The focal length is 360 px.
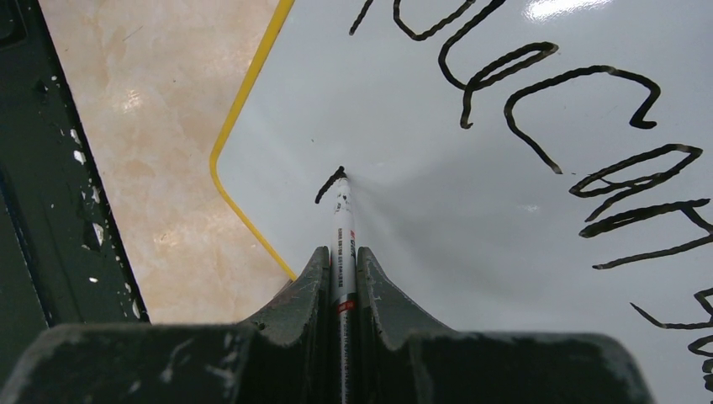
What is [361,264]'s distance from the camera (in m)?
0.115

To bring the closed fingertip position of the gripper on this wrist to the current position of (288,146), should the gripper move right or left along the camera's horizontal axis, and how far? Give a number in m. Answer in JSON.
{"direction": "left", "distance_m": 0.034}

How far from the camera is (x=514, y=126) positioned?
5.33 inches

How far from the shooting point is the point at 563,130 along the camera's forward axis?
0.128 metres

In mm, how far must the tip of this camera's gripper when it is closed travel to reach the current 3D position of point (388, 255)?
62

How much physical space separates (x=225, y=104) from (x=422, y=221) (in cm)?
19.3

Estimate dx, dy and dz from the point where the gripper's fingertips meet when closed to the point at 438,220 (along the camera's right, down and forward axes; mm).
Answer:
(43, -13, 27)

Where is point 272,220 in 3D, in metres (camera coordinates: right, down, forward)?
(-0.057, 0.011, 0.245)

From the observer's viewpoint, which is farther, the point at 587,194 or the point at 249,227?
the point at 249,227

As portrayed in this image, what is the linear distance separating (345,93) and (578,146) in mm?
98

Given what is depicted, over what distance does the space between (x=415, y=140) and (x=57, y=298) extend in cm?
29.7

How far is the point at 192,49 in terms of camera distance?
0.935 feet

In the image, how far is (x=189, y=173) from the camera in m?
0.284

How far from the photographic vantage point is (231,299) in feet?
0.935

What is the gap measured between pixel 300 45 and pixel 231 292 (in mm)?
199

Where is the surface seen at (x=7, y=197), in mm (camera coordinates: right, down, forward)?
(-264, -5, 271)

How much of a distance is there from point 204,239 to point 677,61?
287mm

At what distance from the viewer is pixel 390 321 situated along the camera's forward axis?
0.074 meters

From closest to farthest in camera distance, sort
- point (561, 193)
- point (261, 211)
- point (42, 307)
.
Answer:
point (561, 193), point (261, 211), point (42, 307)

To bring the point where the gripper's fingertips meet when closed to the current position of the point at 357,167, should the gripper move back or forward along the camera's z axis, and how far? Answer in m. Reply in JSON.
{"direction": "forward", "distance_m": 0.035}

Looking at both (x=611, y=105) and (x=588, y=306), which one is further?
(x=588, y=306)

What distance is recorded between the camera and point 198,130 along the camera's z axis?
0.935 feet

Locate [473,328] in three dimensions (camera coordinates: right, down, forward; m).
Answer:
(0.064, 0.068, 0.198)

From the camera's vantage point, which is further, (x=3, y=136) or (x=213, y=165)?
(x=3, y=136)

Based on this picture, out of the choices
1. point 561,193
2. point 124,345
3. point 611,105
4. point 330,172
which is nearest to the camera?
point 124,345

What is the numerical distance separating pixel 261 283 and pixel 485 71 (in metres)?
0.225

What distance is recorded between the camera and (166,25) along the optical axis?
0.284 meters
